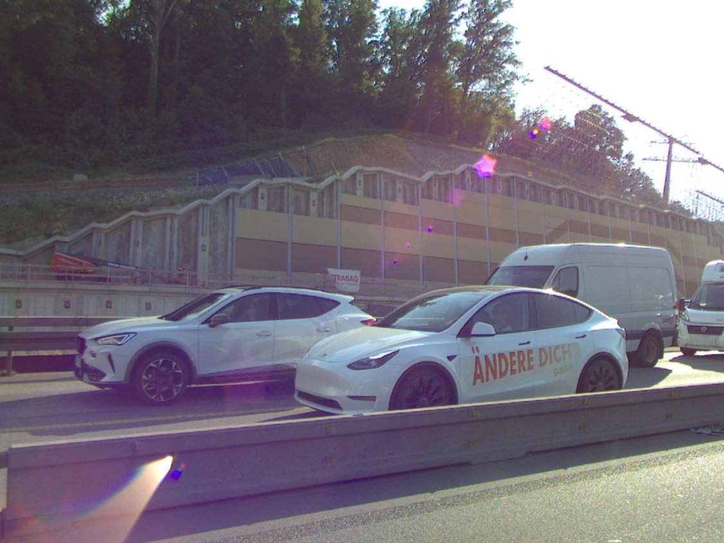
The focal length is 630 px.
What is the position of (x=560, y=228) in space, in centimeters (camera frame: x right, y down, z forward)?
(2426, -496, 7792)

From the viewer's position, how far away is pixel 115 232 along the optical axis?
1849 inches

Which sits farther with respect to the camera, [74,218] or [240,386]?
[74,218]

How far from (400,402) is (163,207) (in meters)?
44.2

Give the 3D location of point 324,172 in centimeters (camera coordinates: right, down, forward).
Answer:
(-400, -1025, 6916)

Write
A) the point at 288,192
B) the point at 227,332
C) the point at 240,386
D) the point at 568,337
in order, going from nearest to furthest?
the point at 568,337
the point at 227,332
the point at 240,386
the point at 288,192

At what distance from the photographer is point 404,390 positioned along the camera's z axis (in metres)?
6.56

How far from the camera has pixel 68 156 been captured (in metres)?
67.0

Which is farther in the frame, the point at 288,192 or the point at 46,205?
the point at 288,192

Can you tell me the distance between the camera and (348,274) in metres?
51.5

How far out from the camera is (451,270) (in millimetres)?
65285

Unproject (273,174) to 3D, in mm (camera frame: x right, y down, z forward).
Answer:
(-9226, -9710, 66075)

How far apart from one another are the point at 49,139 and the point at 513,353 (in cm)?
7208

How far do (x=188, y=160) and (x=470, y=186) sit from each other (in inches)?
1252

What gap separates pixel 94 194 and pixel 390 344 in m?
51.4

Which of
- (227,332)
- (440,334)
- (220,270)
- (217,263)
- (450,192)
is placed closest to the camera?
(440,334)

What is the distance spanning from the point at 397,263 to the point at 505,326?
53.3 metres

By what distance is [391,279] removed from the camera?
54156mm

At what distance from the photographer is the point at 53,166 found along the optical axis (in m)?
64.0

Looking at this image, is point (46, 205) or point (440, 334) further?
point (46, 205)

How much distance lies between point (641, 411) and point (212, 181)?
4916 cm

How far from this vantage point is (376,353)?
6.91 metres

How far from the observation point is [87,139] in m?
69.8
